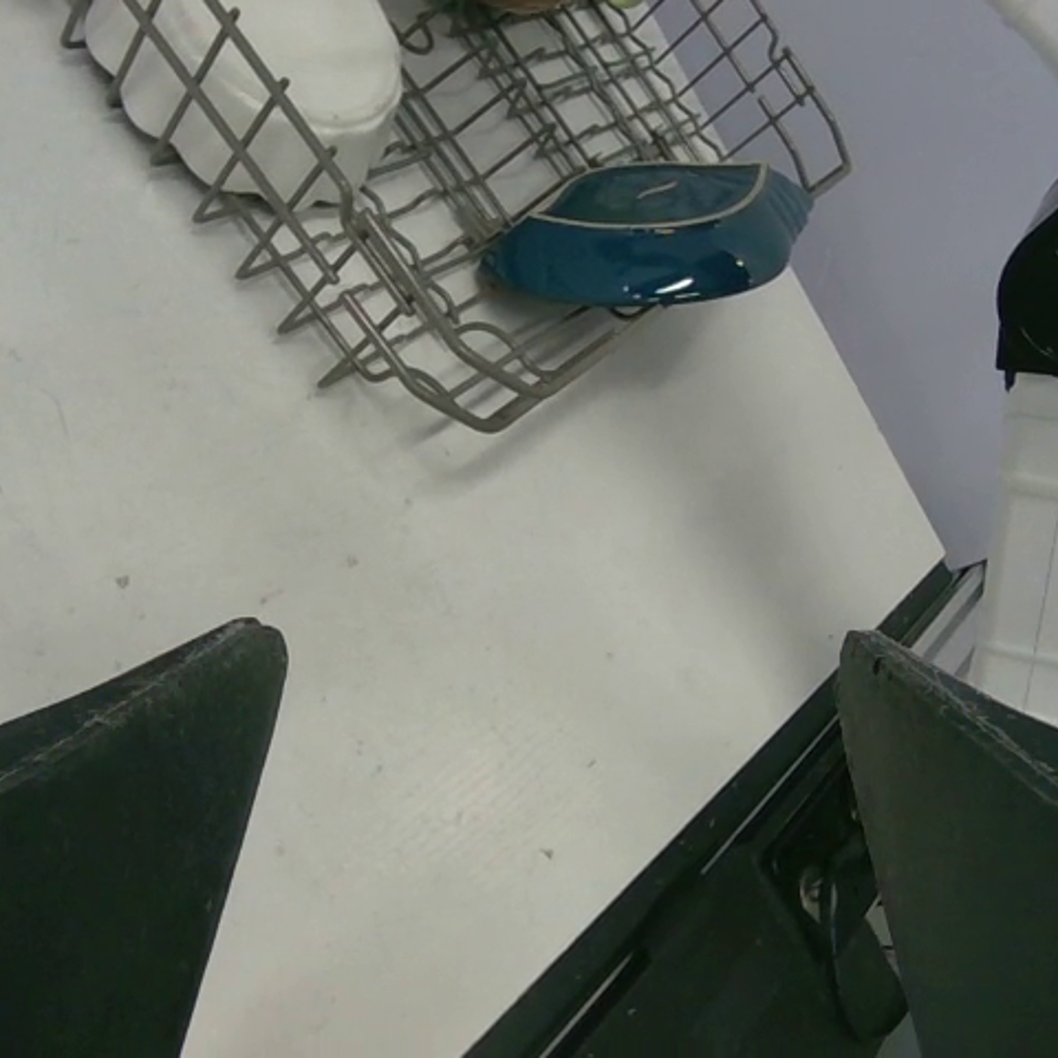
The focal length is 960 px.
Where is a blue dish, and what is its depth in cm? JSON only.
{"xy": [660, 232], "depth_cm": 48.0}
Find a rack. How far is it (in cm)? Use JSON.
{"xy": [589, 87], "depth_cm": 64.5}
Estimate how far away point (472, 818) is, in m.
0.410
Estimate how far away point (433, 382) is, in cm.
43.4
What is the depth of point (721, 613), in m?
0.559
